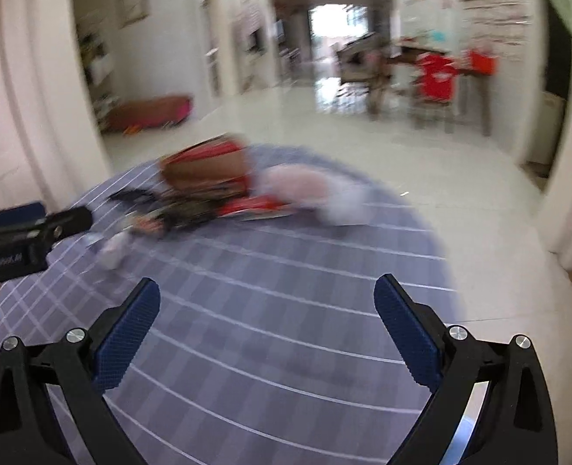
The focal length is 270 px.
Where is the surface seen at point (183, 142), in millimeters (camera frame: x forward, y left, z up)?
(2355, 985, 853)

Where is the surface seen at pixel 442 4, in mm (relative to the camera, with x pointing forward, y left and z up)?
(2457, -2557, 3376)

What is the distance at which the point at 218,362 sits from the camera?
17.2 cm

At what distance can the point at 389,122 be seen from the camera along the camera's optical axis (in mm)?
2528

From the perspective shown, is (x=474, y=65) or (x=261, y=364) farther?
(x=474, y=65)

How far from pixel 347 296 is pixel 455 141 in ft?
8.84

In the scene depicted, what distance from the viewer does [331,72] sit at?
422.0 cm

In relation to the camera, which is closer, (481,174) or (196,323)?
(196,323)

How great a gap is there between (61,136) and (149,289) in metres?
1.84

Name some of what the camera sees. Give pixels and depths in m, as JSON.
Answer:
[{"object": "paper bag", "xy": [204, 168], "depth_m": 0.274}]

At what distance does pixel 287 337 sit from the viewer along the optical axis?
18.8 cm

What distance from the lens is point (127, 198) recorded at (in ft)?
1.09

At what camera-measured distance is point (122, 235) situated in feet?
0.89

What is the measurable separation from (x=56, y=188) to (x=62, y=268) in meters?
1.69

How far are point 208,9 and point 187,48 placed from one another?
119.2 cm

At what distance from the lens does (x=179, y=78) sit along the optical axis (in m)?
2.64

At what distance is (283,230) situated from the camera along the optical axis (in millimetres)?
281

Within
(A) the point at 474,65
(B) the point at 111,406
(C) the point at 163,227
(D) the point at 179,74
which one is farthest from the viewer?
(D) the point at 179,74
